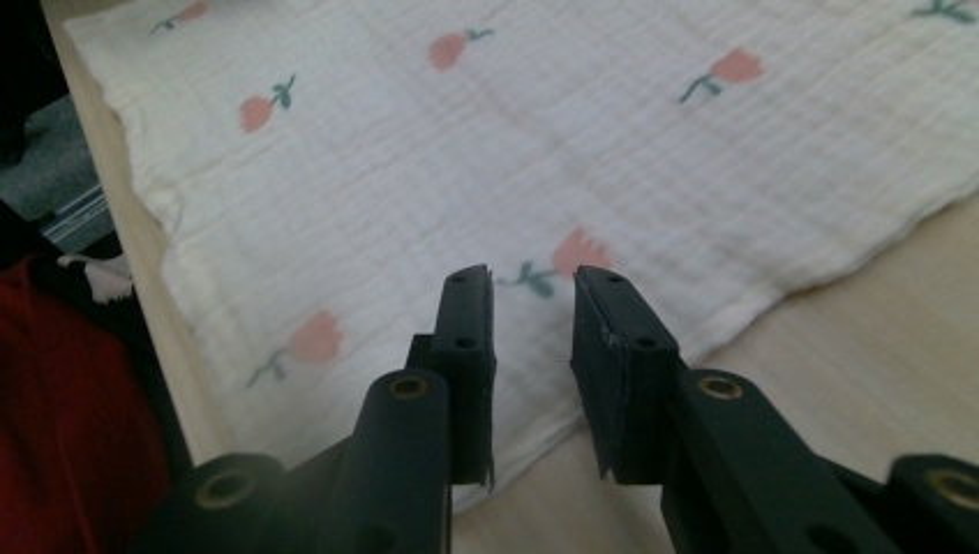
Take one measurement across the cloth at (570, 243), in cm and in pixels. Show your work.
Actual size ≈ 23.9 cm
Opposite edges: (125, 243), (890, 243)
Apparent size = 890 - 125 = 765 px
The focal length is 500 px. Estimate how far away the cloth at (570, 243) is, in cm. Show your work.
Depth = focal length · actual size / apparent size = 500 · 23.9 / 765 = 15.6 cm
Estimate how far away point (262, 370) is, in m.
0.146
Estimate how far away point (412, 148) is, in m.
0.177
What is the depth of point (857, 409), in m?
0.107
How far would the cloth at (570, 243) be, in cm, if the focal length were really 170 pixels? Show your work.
Depth = focal length · actual size / apparent size = 170 · 23.9 / 765 = 5.3 cm
